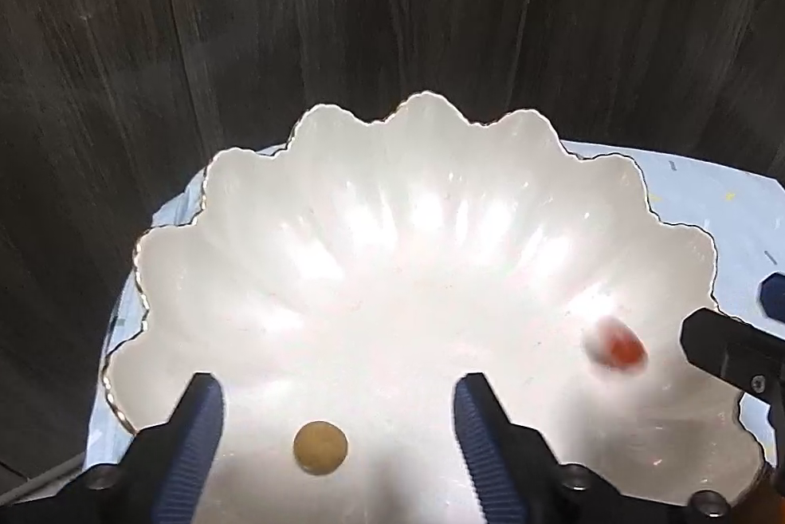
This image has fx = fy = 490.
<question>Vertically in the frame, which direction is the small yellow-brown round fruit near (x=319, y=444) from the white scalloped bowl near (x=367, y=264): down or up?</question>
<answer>Down.</answer>
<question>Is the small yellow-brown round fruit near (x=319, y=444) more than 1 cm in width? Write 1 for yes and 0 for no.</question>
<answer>1</answer>
